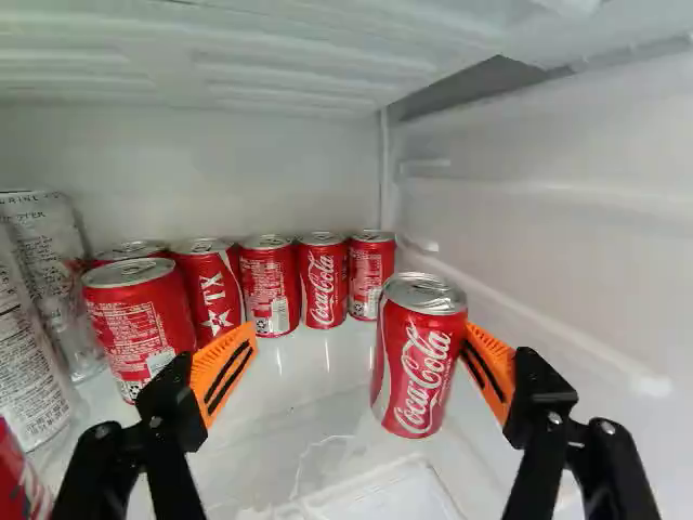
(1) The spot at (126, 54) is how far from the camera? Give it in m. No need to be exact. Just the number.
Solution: 0.12
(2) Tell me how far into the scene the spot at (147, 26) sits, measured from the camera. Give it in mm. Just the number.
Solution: 97
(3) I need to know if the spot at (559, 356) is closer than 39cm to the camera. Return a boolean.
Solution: True
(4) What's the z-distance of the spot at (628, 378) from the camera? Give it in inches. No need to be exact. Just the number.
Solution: 5
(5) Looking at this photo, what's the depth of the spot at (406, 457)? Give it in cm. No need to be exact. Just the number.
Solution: 34
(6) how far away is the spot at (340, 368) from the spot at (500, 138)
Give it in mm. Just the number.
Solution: 317
